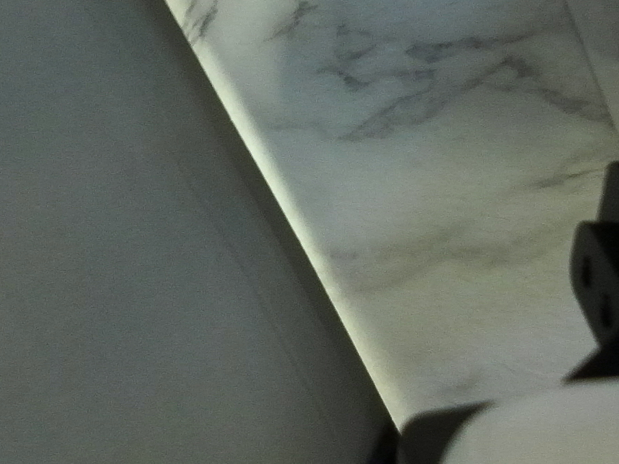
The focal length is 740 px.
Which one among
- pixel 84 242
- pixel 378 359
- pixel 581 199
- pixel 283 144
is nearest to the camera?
pixel 581 199

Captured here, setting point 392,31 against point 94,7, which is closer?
point 392,31

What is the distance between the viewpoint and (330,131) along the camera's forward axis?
312 millimetres

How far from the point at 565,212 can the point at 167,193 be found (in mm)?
175

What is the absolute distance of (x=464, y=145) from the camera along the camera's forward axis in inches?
11.16

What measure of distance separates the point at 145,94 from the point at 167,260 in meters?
0.076

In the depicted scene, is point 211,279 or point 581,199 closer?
point 581,199

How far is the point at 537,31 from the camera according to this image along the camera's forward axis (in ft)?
0.815

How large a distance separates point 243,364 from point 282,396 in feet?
0.101

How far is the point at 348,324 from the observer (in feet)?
1.192

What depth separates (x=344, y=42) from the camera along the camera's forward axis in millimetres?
287

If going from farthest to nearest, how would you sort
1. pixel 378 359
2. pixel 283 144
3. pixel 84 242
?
pixel 378 359, pixel 283 144, pixel 84 242

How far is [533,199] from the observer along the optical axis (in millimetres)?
280

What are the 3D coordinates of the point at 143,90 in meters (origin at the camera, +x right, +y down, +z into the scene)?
(-0.075, -0.064, 0.339)

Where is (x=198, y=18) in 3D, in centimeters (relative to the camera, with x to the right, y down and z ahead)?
(-4.7, -9.1, 31.6)

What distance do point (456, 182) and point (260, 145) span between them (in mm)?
92

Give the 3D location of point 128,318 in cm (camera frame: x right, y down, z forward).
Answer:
(-7.5, 3.6, 31.4)

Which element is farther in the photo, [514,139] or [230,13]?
[230,13]

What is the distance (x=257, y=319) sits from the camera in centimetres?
36.8

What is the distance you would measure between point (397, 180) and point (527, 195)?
0.179 ft

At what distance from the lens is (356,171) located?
1.036ft

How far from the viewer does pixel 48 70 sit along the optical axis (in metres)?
0.307

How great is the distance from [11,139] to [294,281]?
147 mm
